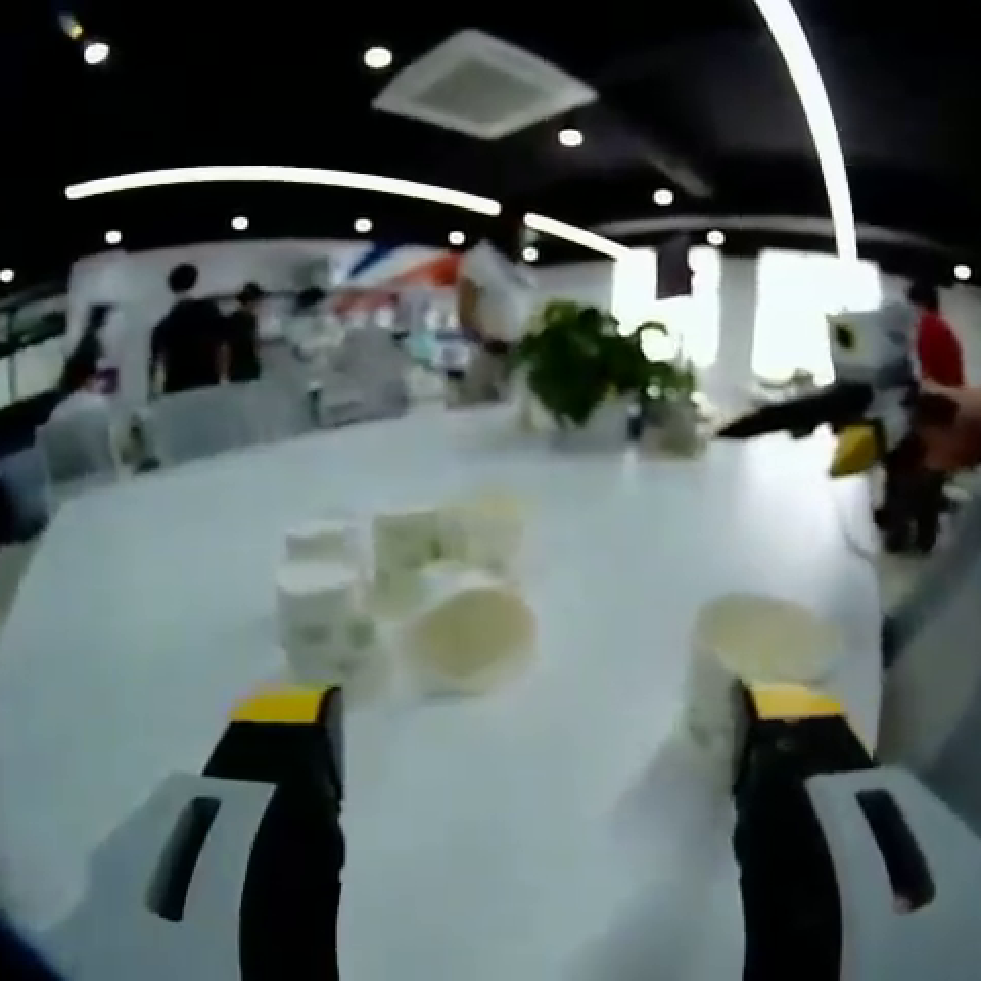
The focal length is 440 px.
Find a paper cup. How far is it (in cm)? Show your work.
Location: (469, 634)
Endpoints: (405, 628), (534, 628)
Apparent size = 534 - 405 = 129 px
True size: about 7.9 cm
Depth = focal length * true size / apparent size = 440 * 7.9 / 129 = 26.9 cm
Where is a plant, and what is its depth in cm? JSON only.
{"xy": [583, 362], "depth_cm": 80.4}
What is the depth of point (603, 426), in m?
0.902
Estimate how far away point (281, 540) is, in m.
0.465
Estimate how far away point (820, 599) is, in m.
0.353
